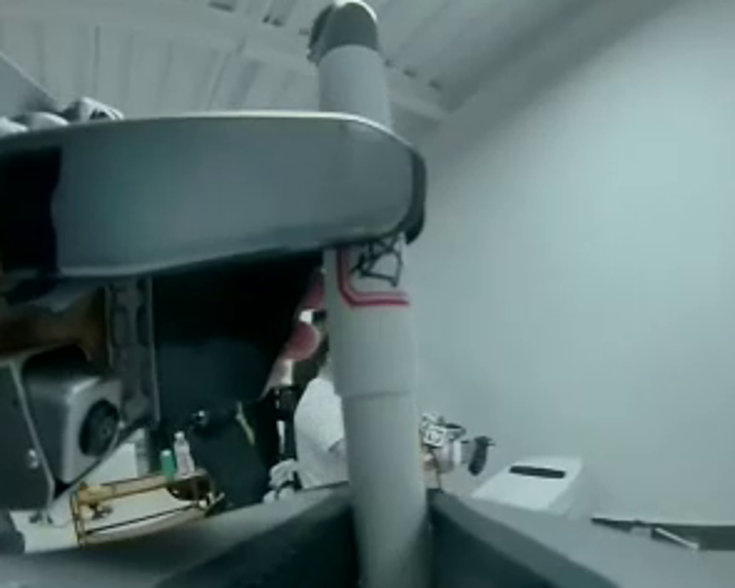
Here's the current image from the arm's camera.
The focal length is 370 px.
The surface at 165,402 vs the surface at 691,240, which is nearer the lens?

The surface at 165,402

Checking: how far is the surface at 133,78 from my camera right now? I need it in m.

1.92 meters

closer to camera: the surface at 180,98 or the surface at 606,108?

The surface at 606,108

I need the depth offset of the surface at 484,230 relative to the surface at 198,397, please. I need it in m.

2.04 meters

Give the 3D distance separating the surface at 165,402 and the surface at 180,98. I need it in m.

2.71 meters

